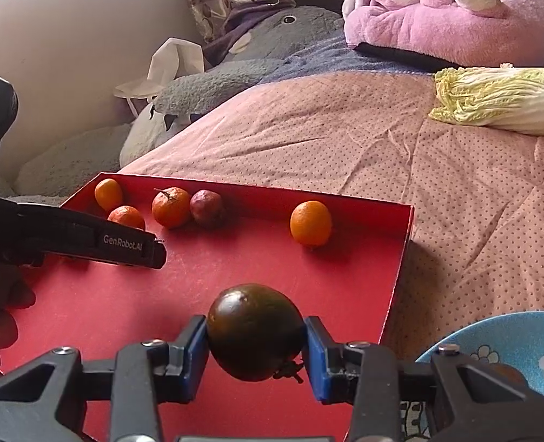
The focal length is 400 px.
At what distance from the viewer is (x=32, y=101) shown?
42.69 inches

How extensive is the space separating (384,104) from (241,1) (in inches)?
45.56

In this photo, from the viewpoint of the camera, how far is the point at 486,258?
27.8cm

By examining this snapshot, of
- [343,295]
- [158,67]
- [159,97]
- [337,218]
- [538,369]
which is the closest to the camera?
[538,369]

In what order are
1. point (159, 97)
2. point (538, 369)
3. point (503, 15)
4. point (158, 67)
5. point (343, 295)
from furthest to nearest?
point (158, 67) > point (159, 97) > point (503, 15) > point (343, 295) > point (538, 369)

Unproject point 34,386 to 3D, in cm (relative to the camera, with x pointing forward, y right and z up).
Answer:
(7.1, -5.1, -3.5)

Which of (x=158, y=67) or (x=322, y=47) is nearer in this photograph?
(x=322, y=47)

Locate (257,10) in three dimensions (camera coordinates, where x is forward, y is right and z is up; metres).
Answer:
(1.344, -0.047, 0.772)

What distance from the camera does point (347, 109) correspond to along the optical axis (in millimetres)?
504

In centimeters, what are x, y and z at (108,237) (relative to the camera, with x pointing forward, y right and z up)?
(18.6, -7.9, -0.8)

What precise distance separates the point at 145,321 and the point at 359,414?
251 mm

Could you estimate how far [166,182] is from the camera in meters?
0.394

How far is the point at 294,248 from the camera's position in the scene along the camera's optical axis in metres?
0.325

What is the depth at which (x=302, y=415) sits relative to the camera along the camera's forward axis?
0.212 metres

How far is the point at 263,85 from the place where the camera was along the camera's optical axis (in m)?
0.662

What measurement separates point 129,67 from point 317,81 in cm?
104.7

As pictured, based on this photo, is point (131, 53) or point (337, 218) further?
point (131, 53)

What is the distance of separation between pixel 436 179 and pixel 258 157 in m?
0.193

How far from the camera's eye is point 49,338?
284 millimetres

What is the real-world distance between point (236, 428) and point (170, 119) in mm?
849

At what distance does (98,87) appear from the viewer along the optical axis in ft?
4.189

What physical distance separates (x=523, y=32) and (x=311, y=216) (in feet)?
1.387

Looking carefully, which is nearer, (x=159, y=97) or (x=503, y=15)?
(x=503, y=15)
